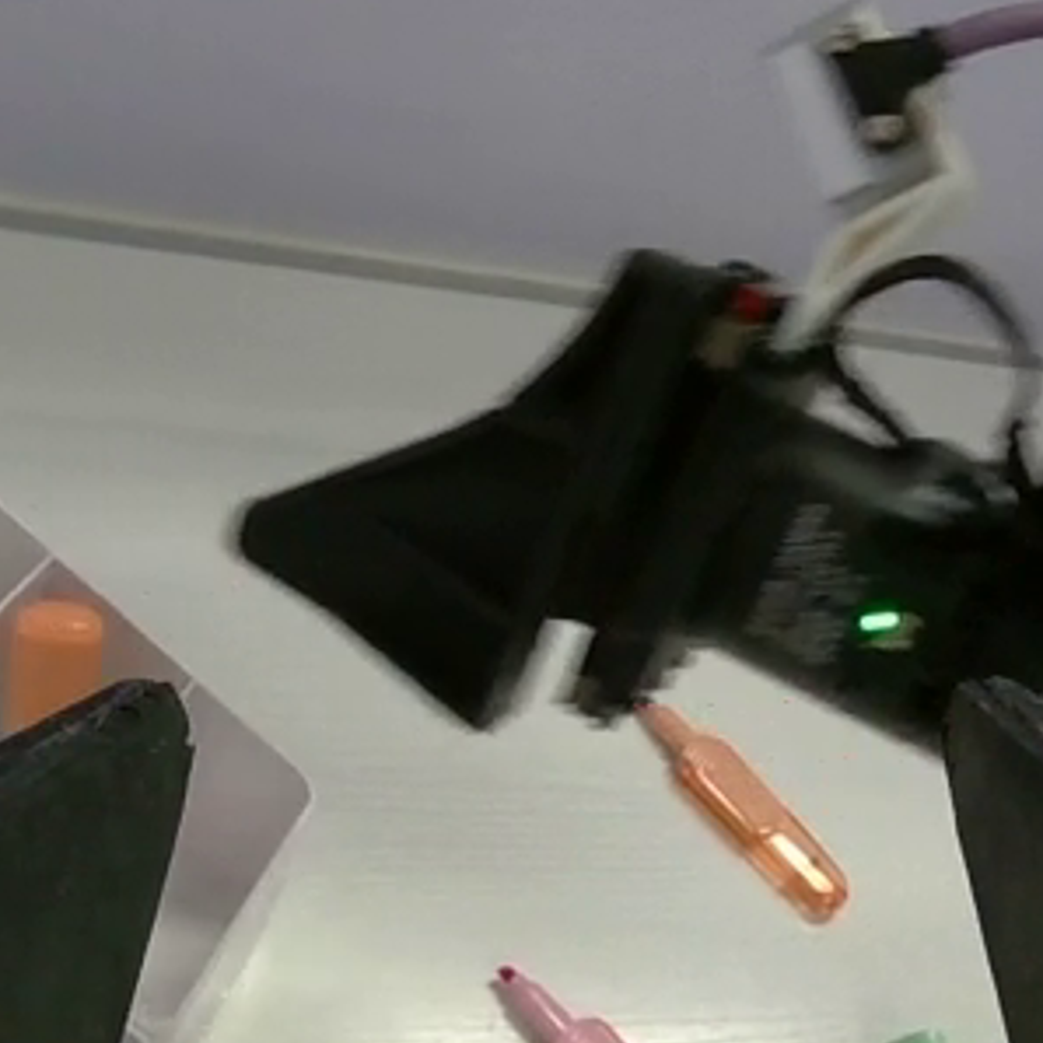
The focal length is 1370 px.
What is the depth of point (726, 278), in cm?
24.3
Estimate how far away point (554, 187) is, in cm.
77.2
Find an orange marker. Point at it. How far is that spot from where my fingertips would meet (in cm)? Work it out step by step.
Where the fingertips would meet: at (561, 705), depth ≈ 14.9 cm
Orange marker: at (57, 649), depth ≈ 38.6 cm
Ahead = object depth − fingertip depth = 38.6 − 14.9 = 23.7 cm
Right of the fingertips ≈ -15.2 cm
Down from the fingertips ≈ 1.0 cm
Total distance = √(ahead² + right² + down²) = √(23.7² + (-15.2)² + 1.0²) = 28.2 cm
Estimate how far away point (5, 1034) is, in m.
0.11
